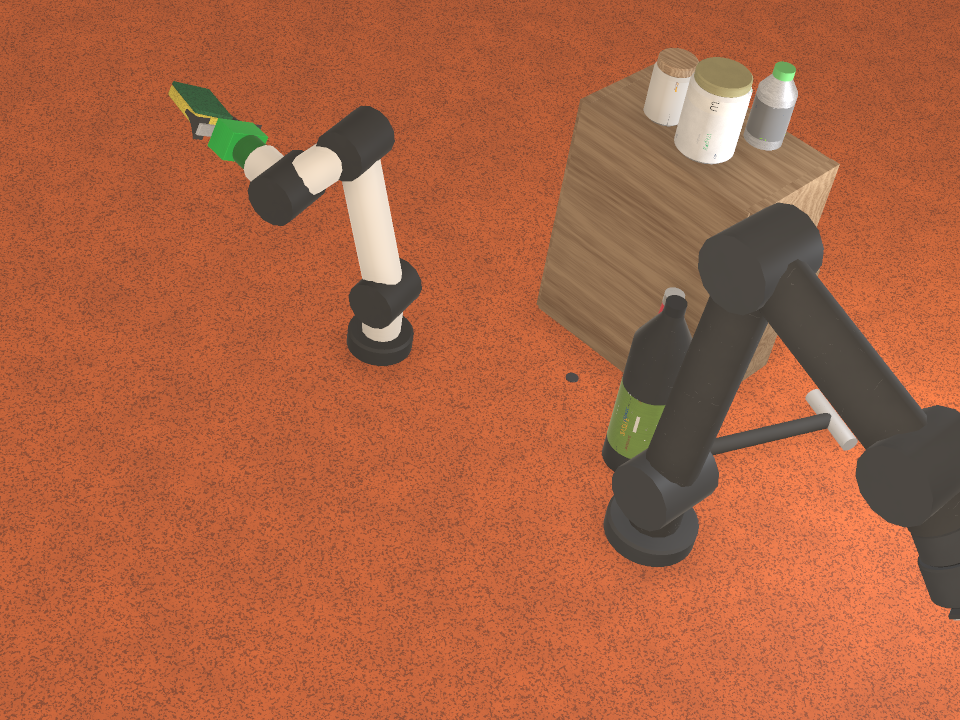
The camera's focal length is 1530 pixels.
Looking at this photo, is the spot at 618,354 or the jar at 714,110 farther from where the picture was taken? Use a full sentence.
Answer:
Between the spot at 618,354 and the jar at 714,110, the object deeper in the scene is the spot at 618,354.
From the camera, how far is the hammer at 792,428? Use centimetres. Tell me briefly.
Answer:
The depth of the hammer at 792,428 is 234 cm.
Quick one: depth of the bottle at 772,108? Use centimetres. Use a full sentence.
Answer:
Measured from the camera, the bottle at 772,108 is 215 cm away.
Need depth of the spot at 701,431 from the camera. Use centimetres. Tell me briefly.
Answer:
The spot at 701,431 sits 197 cm from the camera.
Measure the spot at 595,528 to the hammer at 792,428, straight line. Use centimetres. Use a full sentence.
Answer:
The vector from the spot at 595,528 to the hammer at 792,428 has a length of 38 cm.
Depth to the sponge at 198,102, please. Use centimetres. Tell me briefly.
Answer:
The sponge at 198,102 sits 228 cm from the camera.
How far does the spot at 670,456 lie from the point of view of this shot? Use centimetres. Tell me briefly.
Answer:
The spot at 670,456 is at a depth of 201 cm.
From where this photo was taken, how far away is the spot at 595,528? Use centimetres. Use a full sentence.
Answer:
The camera's distance to the spot at 595,528 comes out to 217 cm.
